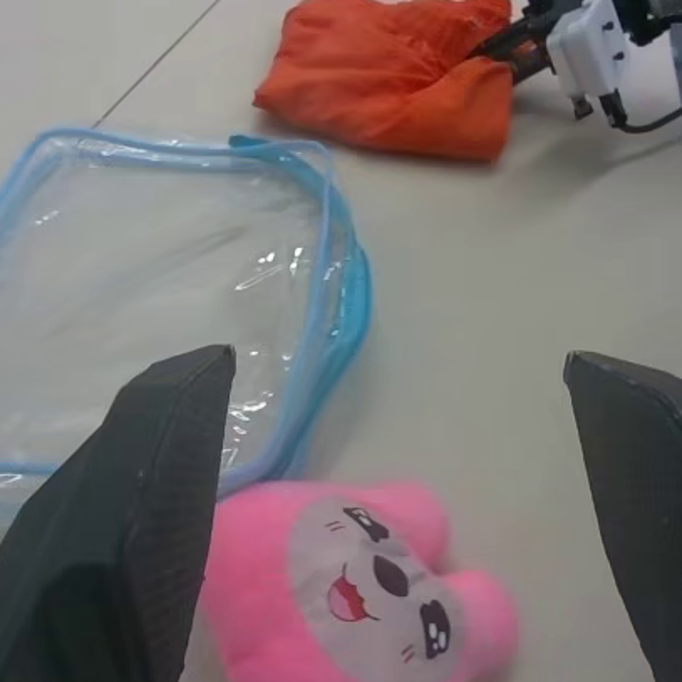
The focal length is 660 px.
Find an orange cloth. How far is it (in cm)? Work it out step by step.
Pixel: (369, 72)
Opposite edges: (276, 56), (509, 79)
Size in the image = sqrt((509 - 276)^2 + (79 - 56)^2) = 234 px
Real size ≈ 17.0 cm
Distance from the camera = focal length * real size / size in the image = 660 * 17.0 / 234 = 47.9 cm
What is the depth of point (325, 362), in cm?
28.0
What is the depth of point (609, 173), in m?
0.418
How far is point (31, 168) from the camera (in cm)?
41.8
